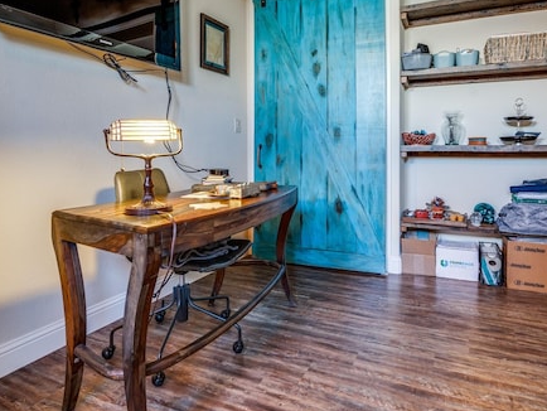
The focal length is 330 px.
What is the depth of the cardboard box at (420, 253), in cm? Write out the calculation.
Edges: (418, 230), (418, 275)
Actual size: about 36.7 cm
Size in the image = 275 - 230 = 45 px
Depth = focal length * actual size / size in the image = 330 * 36.7 / 45 = 269.1 cm
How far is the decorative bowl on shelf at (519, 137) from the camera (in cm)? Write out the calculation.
Edges: (499, 137), (538, 137)
Actual size: about 29.5 cm
Size in the image = 538 - 499 = 39 px
Depth = focal length * actual size / size in the image = 330 * 29.5 / 39 = 249.6 cm
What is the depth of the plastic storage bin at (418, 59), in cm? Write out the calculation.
Edges: (401, 61), (432, 60)
Actual size: about 24.8 cm
Size in the image = sqrt((432 - 401)^2 + (61 - 60)^2) = 31 px
Depth = focal length * actual size / size in the image = 330 * 24.8 / 31 = 264.0 cm
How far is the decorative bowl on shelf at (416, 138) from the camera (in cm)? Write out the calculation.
Edges: (401, 138), (435, 138)
Actual size: about 27.7 cm
Size in the image = 435 - 401 = 34 px
Depth = focal length * actual size / size in the image = 330 * 27.7 / 34 = 268.9 cm
